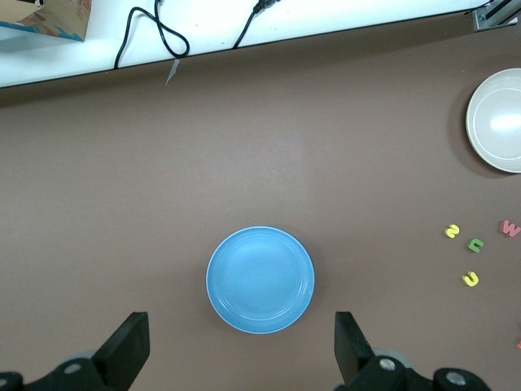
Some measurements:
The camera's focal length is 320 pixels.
What's the blue plate's width? [mm]
About 198 mm.
How far away from the viewer does the blue plate sit? [mm]
About 596 mm.
